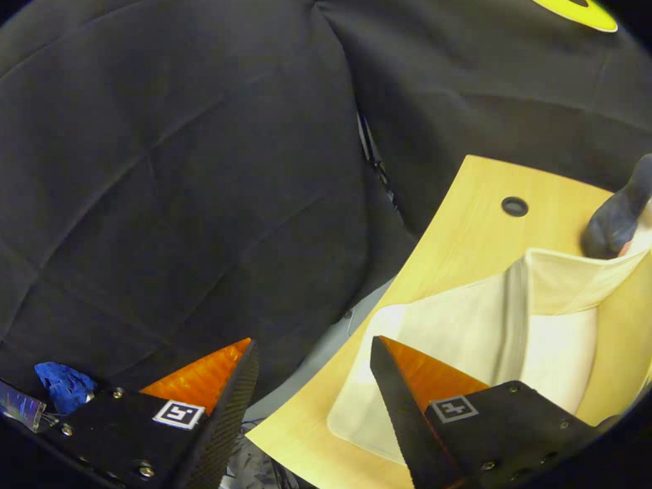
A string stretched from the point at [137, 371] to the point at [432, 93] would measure 1.115 m.
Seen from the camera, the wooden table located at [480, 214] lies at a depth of 0.453 m.
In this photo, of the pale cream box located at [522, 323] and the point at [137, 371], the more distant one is the point at [137, 371].
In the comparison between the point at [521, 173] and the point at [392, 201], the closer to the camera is the point at [521, 173].
